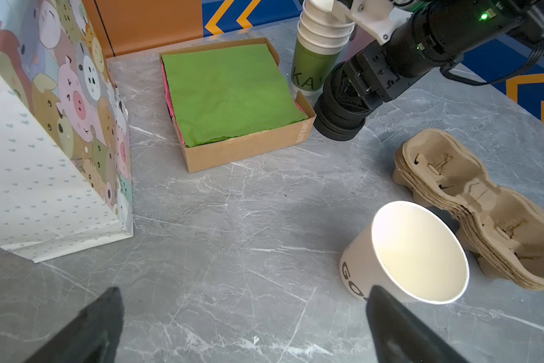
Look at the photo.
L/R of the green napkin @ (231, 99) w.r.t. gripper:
left
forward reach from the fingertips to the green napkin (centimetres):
33.4
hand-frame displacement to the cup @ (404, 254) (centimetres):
right 18.3; down 13.6; forward 14.9
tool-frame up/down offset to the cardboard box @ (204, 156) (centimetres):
down 7.0
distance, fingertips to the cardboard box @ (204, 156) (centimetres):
27.1
